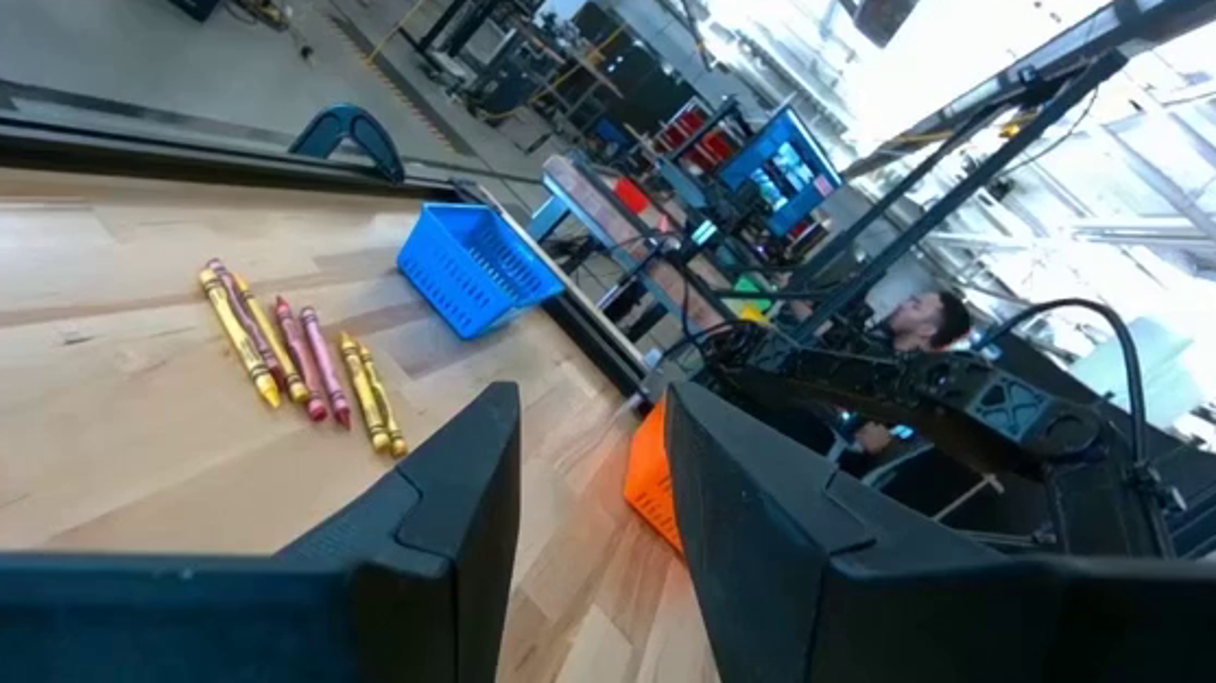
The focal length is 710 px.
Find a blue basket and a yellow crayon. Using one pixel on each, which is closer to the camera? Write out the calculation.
Blue basket: pixel (468, 260), depth ≈ 54.8 cm
Yellow crayon: pixel (210, 280), depth ≈ 38.0 cm
Compare the depths: 38.0 < 54.8
Answer: yellow crayon
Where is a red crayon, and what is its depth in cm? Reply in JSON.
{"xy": [306, 313], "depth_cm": 42.1}
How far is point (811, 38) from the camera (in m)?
4.142
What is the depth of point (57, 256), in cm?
32.2
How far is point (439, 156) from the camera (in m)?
4.077
